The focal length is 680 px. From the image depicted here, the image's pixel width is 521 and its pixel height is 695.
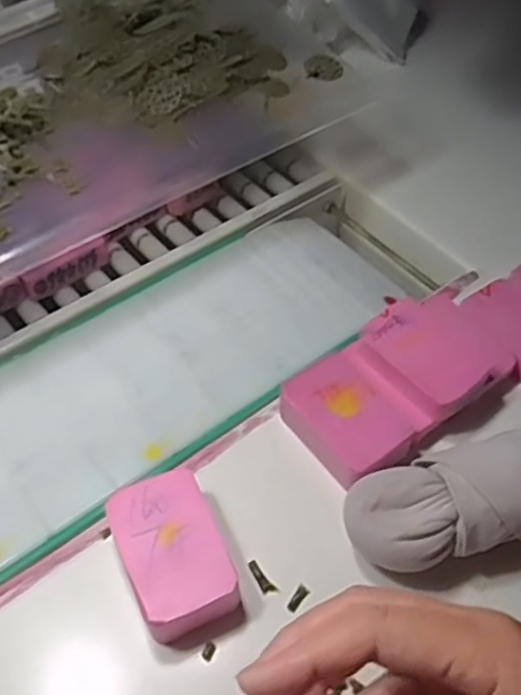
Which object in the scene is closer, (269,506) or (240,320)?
(269,506)

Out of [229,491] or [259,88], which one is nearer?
[229,491]

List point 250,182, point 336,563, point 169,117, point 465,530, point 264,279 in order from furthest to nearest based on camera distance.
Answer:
point 250,182
point 264,279
point 169,117
point 336,563
point 465,530

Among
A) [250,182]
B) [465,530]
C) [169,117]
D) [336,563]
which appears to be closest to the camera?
[465,530]

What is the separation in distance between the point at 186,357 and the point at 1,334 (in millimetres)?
124

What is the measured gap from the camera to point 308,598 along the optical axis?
0.340m

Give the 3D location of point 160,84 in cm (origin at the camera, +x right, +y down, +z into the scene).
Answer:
(-5.9, -15.6, 41.6)

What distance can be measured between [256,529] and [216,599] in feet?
0.191

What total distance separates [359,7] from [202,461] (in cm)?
45.6

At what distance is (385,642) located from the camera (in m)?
0.214

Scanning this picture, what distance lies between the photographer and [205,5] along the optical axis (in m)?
0.492

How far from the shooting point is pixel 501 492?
0.320 m

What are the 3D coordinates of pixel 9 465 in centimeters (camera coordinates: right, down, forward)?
(-13.5, 6.4, 37.8)

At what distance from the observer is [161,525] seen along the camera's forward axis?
33.3 cm

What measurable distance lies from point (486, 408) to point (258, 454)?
0.142 meters

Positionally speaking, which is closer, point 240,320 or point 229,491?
point 229,491

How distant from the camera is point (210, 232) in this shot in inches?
19.88

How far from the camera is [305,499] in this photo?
37.5cm

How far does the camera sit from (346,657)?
8.48 inches

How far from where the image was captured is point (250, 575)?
34.6 cm

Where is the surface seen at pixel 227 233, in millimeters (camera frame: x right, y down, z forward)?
(-24, -83, 500)

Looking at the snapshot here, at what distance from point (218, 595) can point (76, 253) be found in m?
0.249

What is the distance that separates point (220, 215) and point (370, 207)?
118 mm
